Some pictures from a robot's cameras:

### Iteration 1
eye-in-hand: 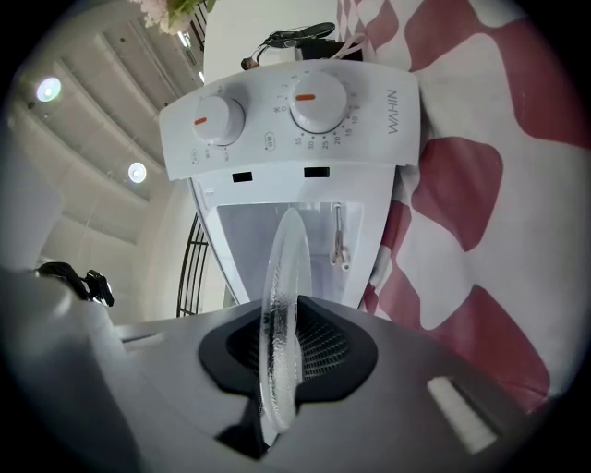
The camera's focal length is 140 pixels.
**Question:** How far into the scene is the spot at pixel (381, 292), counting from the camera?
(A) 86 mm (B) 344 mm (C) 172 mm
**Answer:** (C)


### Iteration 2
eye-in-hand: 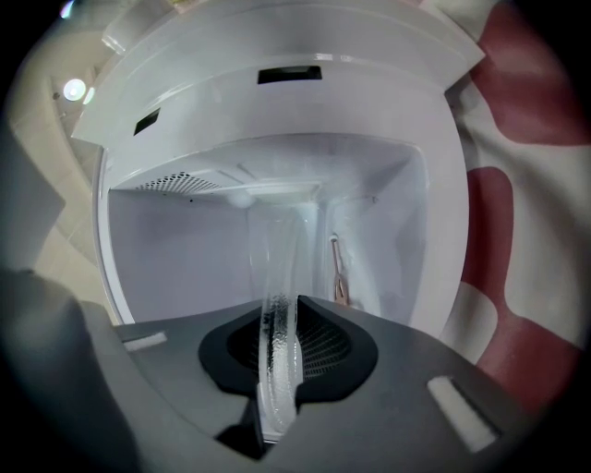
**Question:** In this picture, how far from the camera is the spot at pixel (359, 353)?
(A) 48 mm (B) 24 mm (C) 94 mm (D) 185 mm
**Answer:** (A)

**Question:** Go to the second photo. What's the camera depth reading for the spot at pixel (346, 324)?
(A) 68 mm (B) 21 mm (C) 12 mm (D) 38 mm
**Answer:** (A)


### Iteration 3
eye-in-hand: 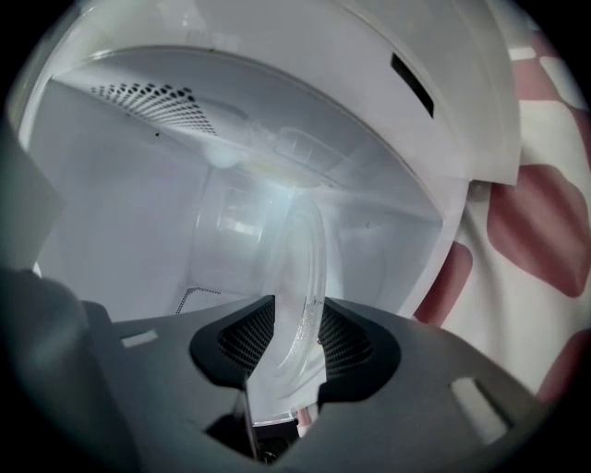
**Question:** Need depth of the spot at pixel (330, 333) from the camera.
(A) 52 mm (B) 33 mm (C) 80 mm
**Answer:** (C)


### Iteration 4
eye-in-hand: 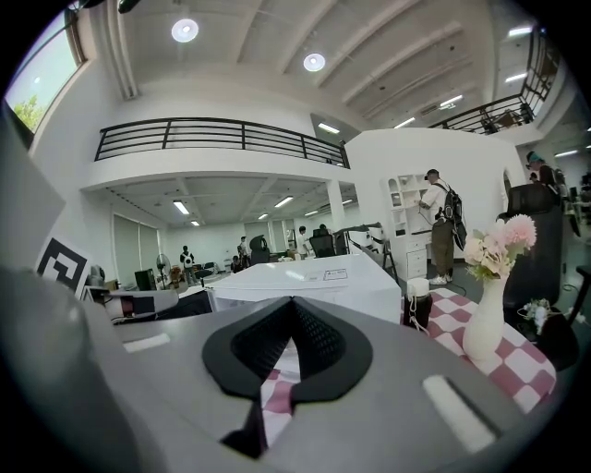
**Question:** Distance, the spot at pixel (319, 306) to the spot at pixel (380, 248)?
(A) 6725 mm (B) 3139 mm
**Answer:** (B)

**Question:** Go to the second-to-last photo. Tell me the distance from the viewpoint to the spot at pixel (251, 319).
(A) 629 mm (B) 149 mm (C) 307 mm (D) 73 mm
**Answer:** (D)

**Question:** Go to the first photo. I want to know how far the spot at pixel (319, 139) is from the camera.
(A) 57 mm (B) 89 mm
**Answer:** (B)

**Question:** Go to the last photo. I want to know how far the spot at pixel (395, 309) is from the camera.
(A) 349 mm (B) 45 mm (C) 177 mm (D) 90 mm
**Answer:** (C)

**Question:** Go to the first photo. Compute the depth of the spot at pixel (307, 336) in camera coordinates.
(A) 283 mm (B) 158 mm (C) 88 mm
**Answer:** (C)

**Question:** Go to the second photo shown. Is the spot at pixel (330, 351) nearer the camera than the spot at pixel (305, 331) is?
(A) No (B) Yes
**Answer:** (B)

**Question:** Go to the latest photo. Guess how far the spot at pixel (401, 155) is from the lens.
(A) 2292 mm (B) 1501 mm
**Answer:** (A)

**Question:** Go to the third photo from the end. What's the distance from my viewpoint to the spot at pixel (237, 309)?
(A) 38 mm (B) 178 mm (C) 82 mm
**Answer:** (C)

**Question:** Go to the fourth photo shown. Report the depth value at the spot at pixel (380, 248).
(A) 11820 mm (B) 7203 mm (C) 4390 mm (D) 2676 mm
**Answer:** (D)

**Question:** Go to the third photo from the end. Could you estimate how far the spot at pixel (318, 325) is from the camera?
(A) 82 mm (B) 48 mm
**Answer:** (A)

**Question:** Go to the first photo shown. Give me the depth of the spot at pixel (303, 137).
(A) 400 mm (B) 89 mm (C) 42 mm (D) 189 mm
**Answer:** (B)

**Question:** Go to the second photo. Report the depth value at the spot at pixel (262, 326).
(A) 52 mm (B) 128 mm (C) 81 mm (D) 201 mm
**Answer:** (C)

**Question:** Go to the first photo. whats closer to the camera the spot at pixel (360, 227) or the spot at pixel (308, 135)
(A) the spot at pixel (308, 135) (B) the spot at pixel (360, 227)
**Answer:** (A)

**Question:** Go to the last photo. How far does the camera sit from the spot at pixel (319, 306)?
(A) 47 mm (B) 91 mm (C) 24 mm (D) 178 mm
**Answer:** (B)

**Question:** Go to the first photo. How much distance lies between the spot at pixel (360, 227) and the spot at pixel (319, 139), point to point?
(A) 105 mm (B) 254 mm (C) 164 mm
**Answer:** (A)

